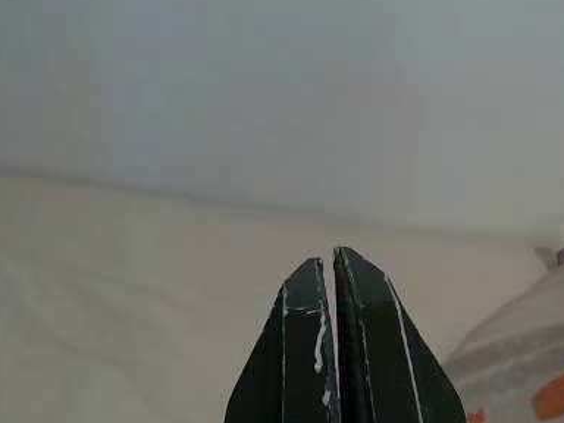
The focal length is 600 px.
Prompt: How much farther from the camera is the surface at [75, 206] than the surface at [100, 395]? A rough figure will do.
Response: 11 in

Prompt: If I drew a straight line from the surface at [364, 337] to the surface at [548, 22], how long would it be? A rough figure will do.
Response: 35 in

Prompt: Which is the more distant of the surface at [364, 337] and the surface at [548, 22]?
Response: The surface at [548, 22]

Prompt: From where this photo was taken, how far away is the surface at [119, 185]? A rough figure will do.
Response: 39 in

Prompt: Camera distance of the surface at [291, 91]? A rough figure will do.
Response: 36 in

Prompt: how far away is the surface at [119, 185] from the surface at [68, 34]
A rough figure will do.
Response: 10 in

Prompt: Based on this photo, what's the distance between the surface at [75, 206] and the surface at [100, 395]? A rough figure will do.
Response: 14 in

